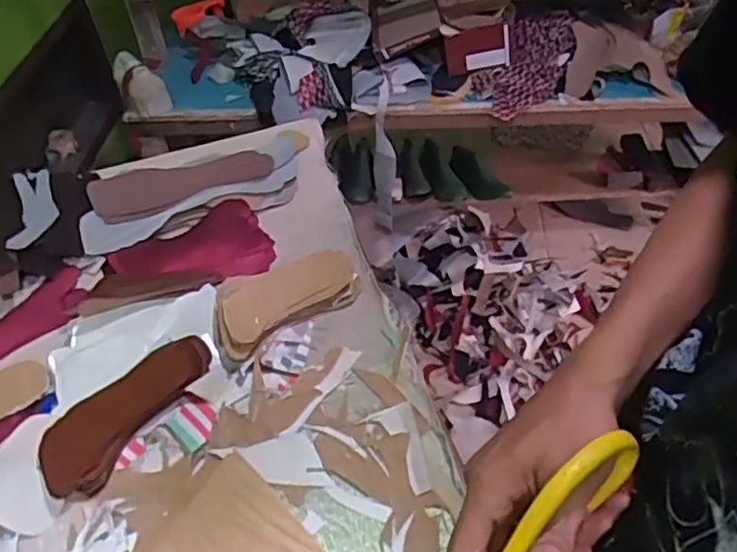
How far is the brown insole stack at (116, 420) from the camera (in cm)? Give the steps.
Edges: (195, 335), (50, 496)
Real size ≈ 23.7 cm
Apparent size = sqrt((195 - 50)^2 + (496 - 335)^2) = 217 px
Focal length ≈ 660 px
Distance = focal length * real size / apparent size = 660 * 23.7 / 217 = 72.1 cm
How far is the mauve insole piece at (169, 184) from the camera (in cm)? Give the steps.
Edges: (90, 205), (274, 160)
Real size ≈ 27.9 cm
Apparent size = sqrt((274 - 90)^2 + (205 - 160)^2) = 189 px
Distance = focal length * real size / apparent size = 660 * 27.9 / 189 = 97.4 cm
